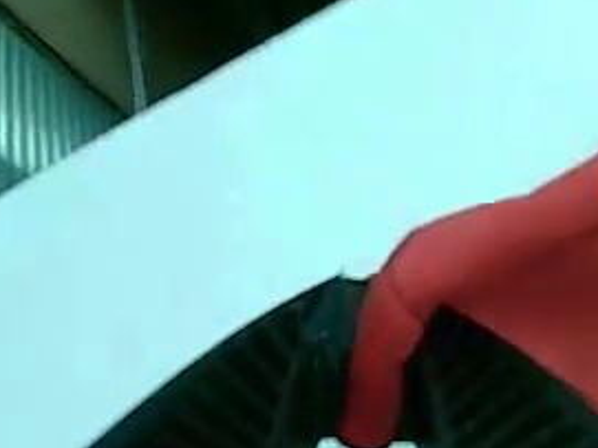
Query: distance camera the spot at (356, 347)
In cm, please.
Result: Roughly 12.7 cm from the viewpoint.
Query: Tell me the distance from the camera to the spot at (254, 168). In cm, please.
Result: 56.3 cm or so.
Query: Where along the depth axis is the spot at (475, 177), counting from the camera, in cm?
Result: About 48.3 cm from the camera.
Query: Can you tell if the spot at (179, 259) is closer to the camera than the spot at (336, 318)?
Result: No
